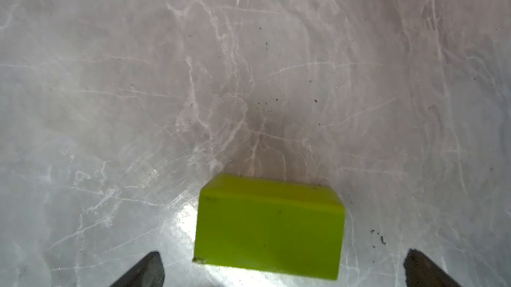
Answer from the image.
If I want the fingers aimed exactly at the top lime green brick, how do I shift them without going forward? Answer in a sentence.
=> You point straight at the top lime green brick after moving 0.005 m left and 0.006 m up.
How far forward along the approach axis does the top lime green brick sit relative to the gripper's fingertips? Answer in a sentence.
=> The forward offset of the top lime green brick from the gripper's fingertips along the tool axis is 0.013 m.
